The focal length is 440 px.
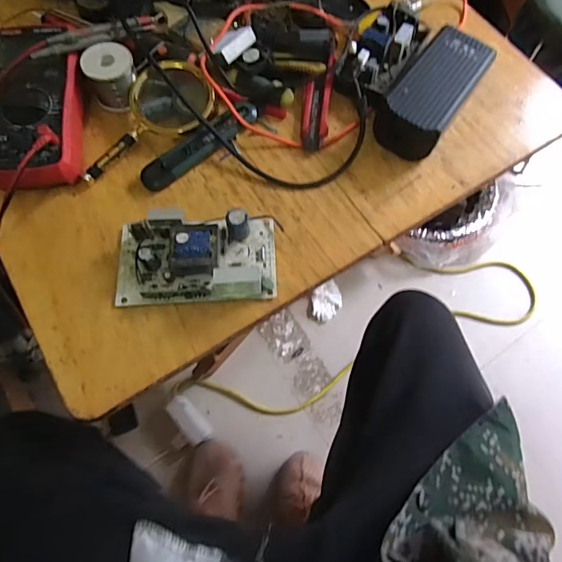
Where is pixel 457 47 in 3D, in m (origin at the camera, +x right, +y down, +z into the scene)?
(0.200, -0.264, 0.468)

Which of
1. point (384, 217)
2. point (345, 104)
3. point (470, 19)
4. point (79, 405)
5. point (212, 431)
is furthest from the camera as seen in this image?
point (212, 431)

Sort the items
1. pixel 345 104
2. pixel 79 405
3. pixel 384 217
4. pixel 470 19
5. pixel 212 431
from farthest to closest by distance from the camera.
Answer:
pixel 212 431
pixel 470 19
pixel 345 104
pixel 384 217
pixel 79 405

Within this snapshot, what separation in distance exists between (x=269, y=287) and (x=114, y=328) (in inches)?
5.76

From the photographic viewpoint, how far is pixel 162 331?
1.362 ft

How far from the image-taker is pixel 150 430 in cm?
88.7

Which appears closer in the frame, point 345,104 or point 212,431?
point 345,104

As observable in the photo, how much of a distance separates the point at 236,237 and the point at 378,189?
0.164 metres

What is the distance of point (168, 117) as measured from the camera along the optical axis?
49.0cm

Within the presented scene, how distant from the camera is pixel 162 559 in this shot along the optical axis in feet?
1.312

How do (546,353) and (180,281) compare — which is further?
(546,353)

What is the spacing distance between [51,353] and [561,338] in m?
0.990

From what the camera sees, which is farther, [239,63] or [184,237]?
[239,63]

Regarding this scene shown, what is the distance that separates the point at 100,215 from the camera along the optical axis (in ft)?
1.501

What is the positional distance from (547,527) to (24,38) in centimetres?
74.9

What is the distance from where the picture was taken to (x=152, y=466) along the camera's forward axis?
2.886ft

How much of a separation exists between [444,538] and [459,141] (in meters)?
0.400

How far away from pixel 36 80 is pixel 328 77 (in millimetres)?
315

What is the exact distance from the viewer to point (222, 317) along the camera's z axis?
426mm

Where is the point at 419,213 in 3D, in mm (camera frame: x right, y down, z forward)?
(150, -73, 463)

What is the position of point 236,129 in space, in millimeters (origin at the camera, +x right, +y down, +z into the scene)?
(-50, -170, 482)

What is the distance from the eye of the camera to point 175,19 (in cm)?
52.8

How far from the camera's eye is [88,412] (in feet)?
1.294
